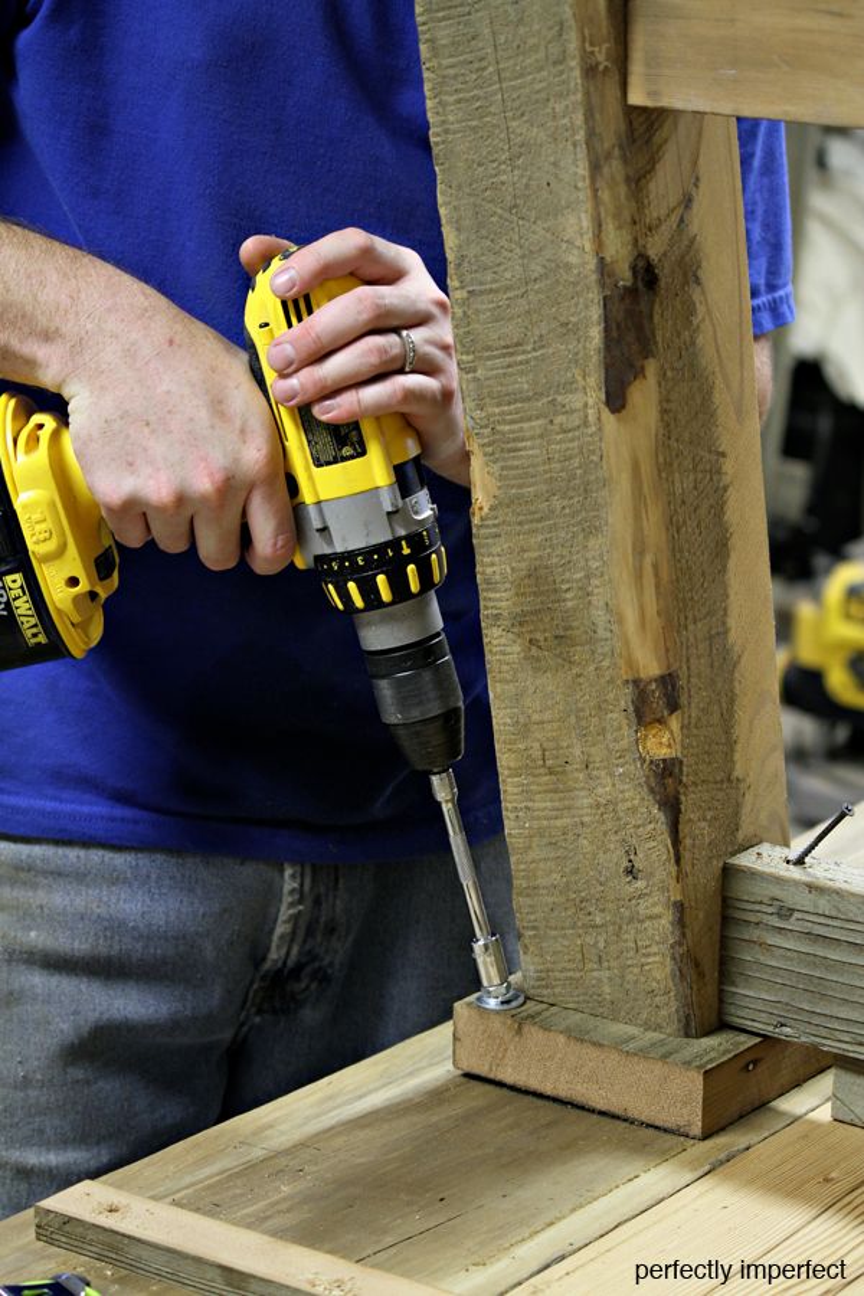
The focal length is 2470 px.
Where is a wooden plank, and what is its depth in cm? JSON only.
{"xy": [630, 1066], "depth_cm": 109.9}
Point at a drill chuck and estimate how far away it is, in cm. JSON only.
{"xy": [421, 702], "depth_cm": 115.6}
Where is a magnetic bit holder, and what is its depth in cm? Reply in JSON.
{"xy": [470, 882], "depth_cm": 117.2}
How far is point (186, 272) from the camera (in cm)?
120.4
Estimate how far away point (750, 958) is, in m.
1.10
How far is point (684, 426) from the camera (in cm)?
104.8
